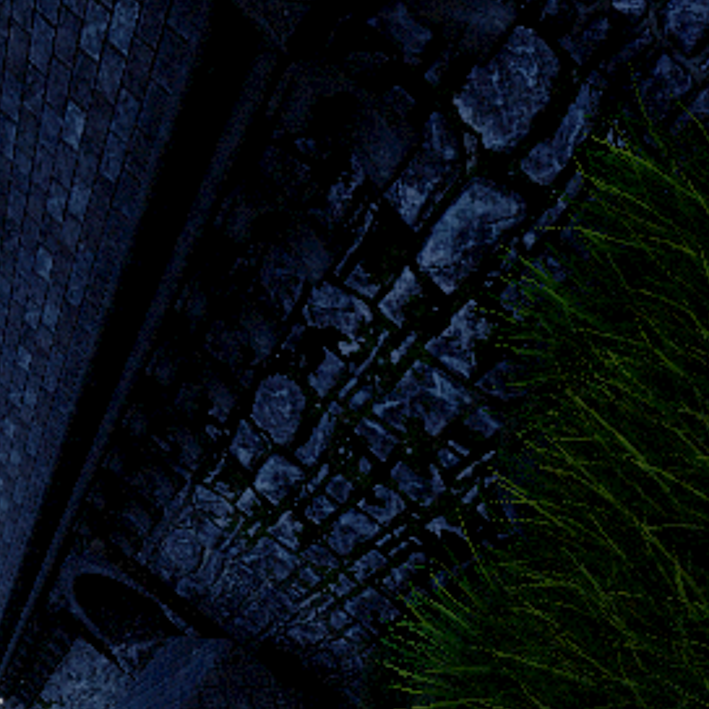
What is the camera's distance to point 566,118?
557 centimetres

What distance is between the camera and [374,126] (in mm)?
5365

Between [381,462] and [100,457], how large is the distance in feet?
11.0

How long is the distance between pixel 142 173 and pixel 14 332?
2892mm

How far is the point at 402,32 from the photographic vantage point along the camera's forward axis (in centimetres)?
545

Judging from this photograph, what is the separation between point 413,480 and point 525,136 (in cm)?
297

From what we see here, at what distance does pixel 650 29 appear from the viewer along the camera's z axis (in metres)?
5.94

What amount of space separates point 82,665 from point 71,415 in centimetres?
921

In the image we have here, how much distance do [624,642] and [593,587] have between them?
34cm

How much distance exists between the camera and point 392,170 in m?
5.39

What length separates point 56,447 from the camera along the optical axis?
887cm

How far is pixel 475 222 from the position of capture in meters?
5.58

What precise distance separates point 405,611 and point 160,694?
3340 mm

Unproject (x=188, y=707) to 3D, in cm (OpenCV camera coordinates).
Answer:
(-193, 412, 895)

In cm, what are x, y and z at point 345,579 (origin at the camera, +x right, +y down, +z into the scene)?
(-11, 246, 869)

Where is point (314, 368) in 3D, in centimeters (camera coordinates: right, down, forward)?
(-36, 18, 701)

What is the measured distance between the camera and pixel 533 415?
15.9 ft

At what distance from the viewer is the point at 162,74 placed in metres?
5.41
